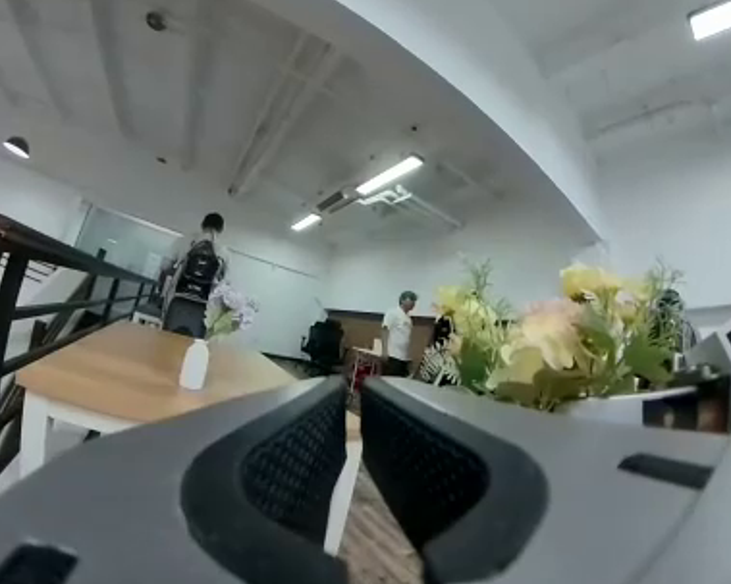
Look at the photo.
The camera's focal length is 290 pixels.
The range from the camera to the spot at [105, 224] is 494cm.
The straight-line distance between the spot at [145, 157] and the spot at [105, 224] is 181cm.
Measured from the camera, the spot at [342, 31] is 91cm away.
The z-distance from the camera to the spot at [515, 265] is 335cm.
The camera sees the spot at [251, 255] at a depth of 609cm.
